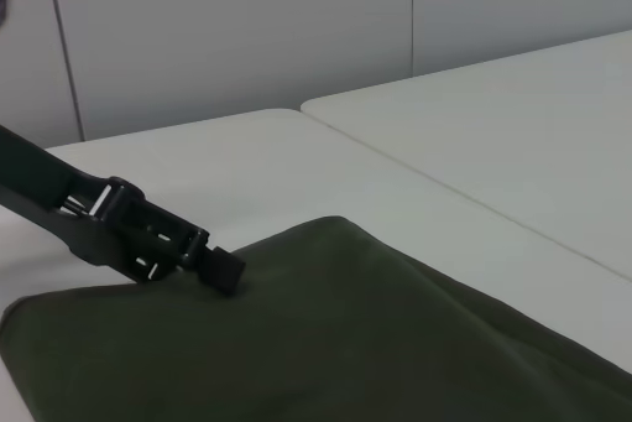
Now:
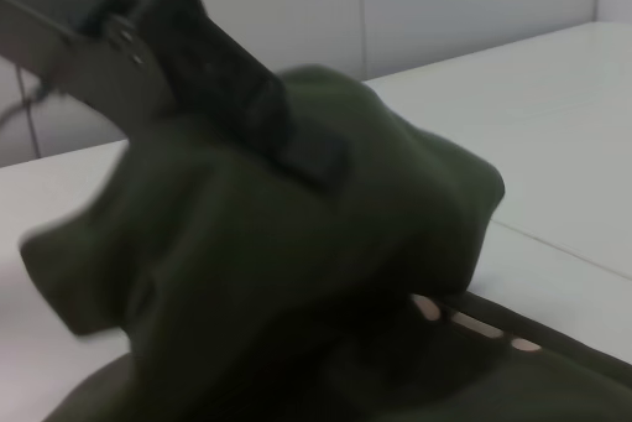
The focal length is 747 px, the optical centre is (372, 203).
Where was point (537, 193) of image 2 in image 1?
[589, 208]
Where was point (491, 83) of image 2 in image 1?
[542, 87]
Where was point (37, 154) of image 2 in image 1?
[81, 134]
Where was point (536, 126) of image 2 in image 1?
[588, 136]
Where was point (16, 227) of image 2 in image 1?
hidden
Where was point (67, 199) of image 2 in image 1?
hidden
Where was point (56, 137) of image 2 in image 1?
[101, 120]
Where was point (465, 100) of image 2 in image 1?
[515, 104]
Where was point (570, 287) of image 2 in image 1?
[624, 314]
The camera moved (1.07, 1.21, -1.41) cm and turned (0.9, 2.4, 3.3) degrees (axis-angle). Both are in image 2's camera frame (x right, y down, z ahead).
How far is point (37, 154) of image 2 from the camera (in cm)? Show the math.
In image 1: (81, 134)
Lens distortion: small
Corrected for the turn = (81, 134) rotated by (-0.9, -2.4, -3.3) degrees = (41, 163)
Disparity in y = 163 − 154 = 9 px, too small to triangulate
Depth ≈ 77.4 cm
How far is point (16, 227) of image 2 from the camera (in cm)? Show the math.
In image 1: hidden, so can't triangulate
Depth ≈ 58.2 cm
